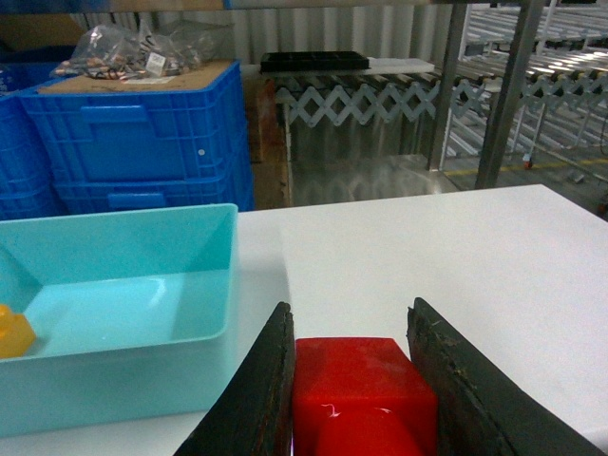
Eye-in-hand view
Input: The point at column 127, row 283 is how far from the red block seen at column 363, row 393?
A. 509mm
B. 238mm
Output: A. 509mm
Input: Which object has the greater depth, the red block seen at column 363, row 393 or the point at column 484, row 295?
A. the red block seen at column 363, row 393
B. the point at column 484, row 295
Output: B. the point at column 484, row 295
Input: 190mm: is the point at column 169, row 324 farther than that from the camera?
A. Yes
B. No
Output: A. Yes
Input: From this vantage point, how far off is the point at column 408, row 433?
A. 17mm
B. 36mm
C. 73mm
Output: C. 73mm
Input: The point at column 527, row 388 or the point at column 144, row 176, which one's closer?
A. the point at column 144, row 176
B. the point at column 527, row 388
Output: B. the point at column 527, row 388
